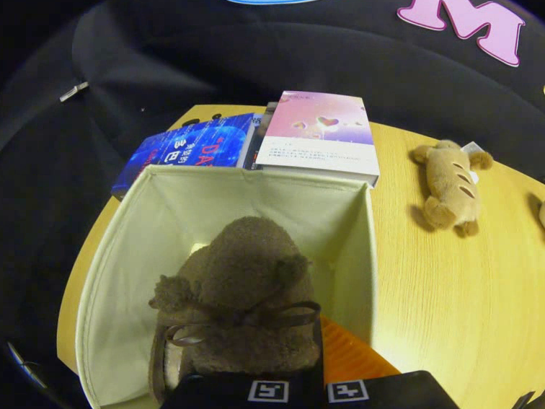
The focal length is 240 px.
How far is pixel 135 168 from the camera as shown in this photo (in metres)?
0.398

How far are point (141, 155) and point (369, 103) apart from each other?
54.2cm

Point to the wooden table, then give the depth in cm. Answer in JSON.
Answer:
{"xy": [476, 317], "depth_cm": 21.0}

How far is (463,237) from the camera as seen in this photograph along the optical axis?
29.6cm

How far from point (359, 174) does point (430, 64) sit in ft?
1.394

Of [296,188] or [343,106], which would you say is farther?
[343,106]

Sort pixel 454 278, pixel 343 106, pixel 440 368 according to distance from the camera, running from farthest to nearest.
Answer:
pixel 343 106
pixel 454 278
pixel 440 368

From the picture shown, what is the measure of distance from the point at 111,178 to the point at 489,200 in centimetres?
112.9

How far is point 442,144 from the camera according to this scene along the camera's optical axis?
1.325 feet

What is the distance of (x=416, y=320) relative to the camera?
23.1cm

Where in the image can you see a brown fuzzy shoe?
(245, 295)

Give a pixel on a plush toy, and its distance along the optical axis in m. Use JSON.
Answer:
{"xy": [450, 187], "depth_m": 0.296}

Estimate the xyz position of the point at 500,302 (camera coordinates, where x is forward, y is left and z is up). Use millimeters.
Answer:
(209, -357, -172)

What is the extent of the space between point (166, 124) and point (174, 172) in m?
0.712

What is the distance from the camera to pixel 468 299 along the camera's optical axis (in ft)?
0.758

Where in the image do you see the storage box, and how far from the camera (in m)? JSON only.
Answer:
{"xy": [130, 266], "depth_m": 0.180}

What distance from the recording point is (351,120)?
1.112ft

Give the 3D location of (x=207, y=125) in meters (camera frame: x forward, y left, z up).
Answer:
(0.416, 0.126, 0.172)

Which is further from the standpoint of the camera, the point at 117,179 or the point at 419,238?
the point at 117,179

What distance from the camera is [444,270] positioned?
10.58 inches

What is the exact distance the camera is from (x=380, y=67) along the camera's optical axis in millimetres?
419
